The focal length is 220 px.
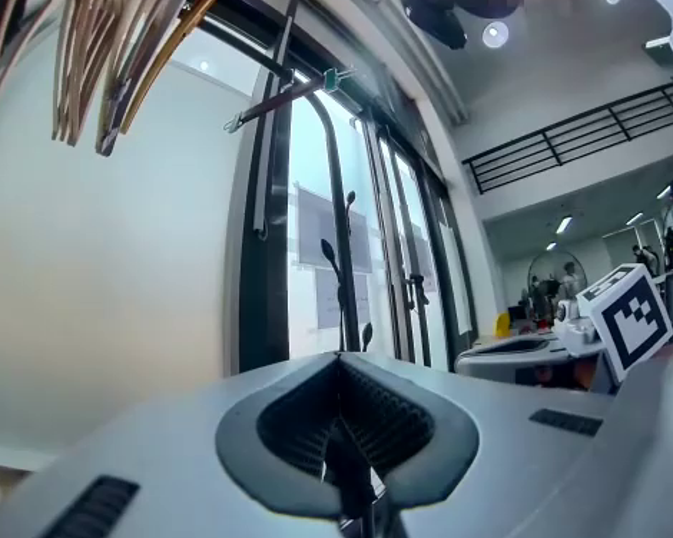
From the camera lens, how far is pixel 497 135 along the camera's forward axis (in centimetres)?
304.0

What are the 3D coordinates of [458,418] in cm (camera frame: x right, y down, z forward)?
(3.6, 4.5, 5.4)

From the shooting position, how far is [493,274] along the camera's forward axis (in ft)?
7.558

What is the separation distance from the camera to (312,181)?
819mm

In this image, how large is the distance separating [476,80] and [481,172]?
240.0cm

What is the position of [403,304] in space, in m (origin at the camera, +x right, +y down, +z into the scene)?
(0.328, 0.177, 1.045)

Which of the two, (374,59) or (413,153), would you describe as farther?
(374,59)

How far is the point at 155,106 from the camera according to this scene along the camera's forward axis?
0.418m

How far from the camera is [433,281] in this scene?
5.078 ft

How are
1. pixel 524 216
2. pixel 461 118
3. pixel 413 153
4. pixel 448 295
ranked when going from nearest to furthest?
pixel 448 295 → pixel 413 153 → pixel 524 216 → pixel 461 118

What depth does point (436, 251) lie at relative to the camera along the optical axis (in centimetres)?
168.4

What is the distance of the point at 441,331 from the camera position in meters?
1.477

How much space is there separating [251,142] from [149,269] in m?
0.462

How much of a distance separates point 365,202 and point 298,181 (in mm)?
437

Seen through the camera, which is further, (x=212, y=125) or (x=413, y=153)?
(x=413, y=153)

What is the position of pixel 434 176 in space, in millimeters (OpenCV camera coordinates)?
(1138, -1048, 2224)

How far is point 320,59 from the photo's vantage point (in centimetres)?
99.2

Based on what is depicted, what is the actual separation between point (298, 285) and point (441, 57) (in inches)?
200.53

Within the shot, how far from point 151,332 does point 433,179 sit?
2.642 metres

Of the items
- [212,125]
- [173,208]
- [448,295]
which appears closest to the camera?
[173,208]

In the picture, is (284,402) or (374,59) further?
(374,59)

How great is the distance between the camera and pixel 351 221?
95.1 cm

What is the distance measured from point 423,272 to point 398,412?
58.00 inches
